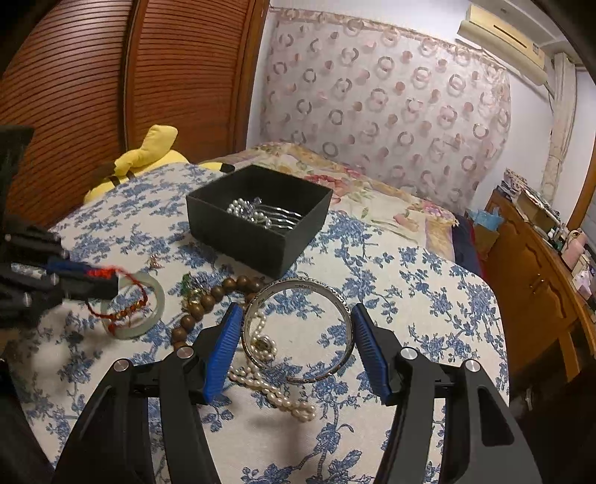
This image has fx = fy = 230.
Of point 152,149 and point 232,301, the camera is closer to point 232,301.
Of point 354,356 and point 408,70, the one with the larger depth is point 408,70.
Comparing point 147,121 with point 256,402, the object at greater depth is point 147,121.
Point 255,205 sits 295 mm from the camera.
